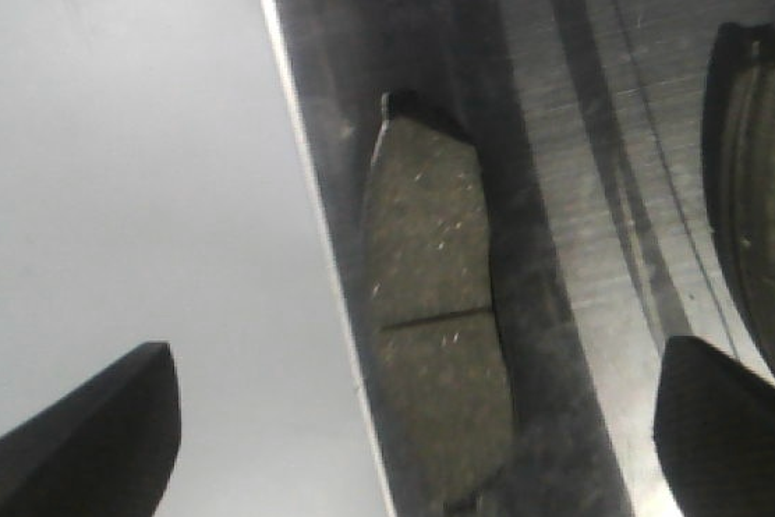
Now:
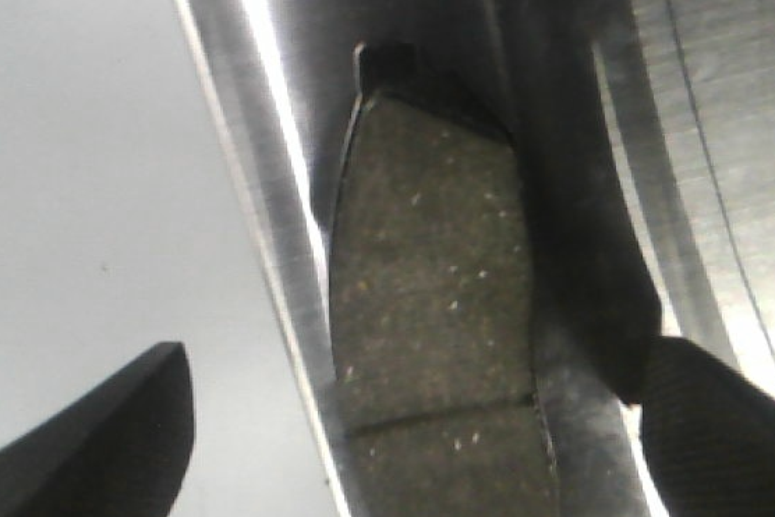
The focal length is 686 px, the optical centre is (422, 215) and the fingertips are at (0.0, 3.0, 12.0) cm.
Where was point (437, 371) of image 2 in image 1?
[430, 290]
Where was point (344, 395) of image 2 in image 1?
[372, 305]
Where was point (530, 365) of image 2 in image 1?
[490, 288]
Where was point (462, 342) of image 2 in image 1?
[446, 270]
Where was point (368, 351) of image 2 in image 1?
[388, 276]
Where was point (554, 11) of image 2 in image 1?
[502, 72]
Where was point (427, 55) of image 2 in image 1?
[425, 97]
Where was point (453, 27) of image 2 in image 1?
[442, 81]
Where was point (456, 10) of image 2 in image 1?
[443, 72]
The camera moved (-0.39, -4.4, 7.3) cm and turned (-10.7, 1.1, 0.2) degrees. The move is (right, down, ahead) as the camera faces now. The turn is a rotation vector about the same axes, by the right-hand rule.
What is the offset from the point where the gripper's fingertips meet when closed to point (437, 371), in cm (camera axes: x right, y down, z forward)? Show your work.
Same point in image 1: (430, 290)
Lens distortion: small
With the camera's turn undone = (430, 290) rotated by (10.7, -1.1, -0.2) degrees = (417, 161)
Disparity in y = 161 - 371 = -210 px
Pixels from centre = 161 - 215 = -54 px
Depth = (focal length * move down - pixels from centre * move ahead) / disparity = (686 * (-4.4) - (-54) * 7.3) / (-210) = (-3018.4 - (-394.2)) / (-210) = -2624.2 / (-210) = 12.5 cm
Right of the camera = (x - centre x) * depth / focal length = (437 - 422) * 12.5 / 686 = 0.3 cm
Down from the camera = (y - centre y) * depth / focal length = (371 - 215) * 12.5 / 686 = 2.8 cm
Offset = (right, down, depth) - fingertips = (0.3, 2.8, 12.5) - (0.0, 3.0, 12.0) = (0.3, -0.2, 0.5) cm
Between the fingers? yes
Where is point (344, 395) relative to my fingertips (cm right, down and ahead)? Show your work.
Same point in image 1: (372, 305)
Lens distortion: small
With the camera's turn undone = (372, 305) rotated by (10.7, -1.1, -0.2) degrees = (359, 177)
Disparity in y = 177 - 395 = -218 px
Pixels from centre = 177 - 215 = -38 px
Depth = (focal length * move down - pixels from centre * move ahead) / disparity = (686 * (-4.4) - (-38) * 7.3) / (-218) = (-3018.4 - (-277.4)) / (-218) = -2741 / (-218) = 12.6 cm
Right of the camera = (x - centre x) * depth / focal length = (344 - 422) * 12.6 / 686 = -1.4 cm
Down from the camera = (y - centre y) * depth / focal length = (395 - 215) * 12.6 / 686 = 3.3 cm
Offset = (right, down, depth) - fingertips = (-1.4, 3.3, 12.6) - (0.0, 3.0, 12.0) = (-1.4, 0.3, 0.6) cm
Between the fingers? yes
